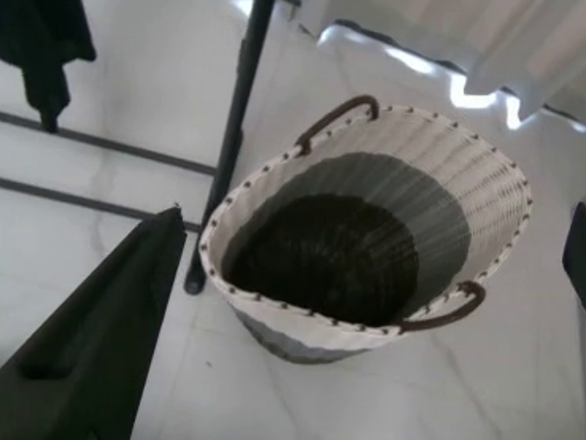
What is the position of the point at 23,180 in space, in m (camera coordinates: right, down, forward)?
(-0.529, -0.077, 1.058)

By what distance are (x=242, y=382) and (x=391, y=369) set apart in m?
0.318

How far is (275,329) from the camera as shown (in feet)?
2.465

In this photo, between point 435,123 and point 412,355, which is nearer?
point 435,123

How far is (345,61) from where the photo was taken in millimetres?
1380

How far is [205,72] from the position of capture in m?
1.261

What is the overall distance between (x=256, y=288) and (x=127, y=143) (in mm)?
421

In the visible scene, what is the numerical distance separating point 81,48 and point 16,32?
116 millimetres

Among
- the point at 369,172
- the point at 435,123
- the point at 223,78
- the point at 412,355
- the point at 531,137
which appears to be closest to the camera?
the point at 435,123

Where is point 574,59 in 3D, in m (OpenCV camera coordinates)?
(0.715, -0.409, 1.256)

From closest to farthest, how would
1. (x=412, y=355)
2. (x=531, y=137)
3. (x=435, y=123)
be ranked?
(x=435, y=123), (x=412, y=355), (x=531, y=137)

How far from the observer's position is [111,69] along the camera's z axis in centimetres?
120.3

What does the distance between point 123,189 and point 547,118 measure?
3.958ft

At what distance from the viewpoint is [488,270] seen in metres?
0.711

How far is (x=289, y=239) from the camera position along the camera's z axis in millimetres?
1108

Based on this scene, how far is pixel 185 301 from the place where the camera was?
1042 mm

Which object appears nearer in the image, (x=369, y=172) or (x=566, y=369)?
(x=369, y=172)

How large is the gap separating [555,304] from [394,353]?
1.557ft

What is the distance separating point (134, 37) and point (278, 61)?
34.6cm

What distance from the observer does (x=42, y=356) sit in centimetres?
12.7

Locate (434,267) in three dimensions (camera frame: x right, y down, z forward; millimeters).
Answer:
(275, 93, 979)

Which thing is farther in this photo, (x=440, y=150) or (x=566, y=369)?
(x=566, y=369)

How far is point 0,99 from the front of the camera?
111.1cm
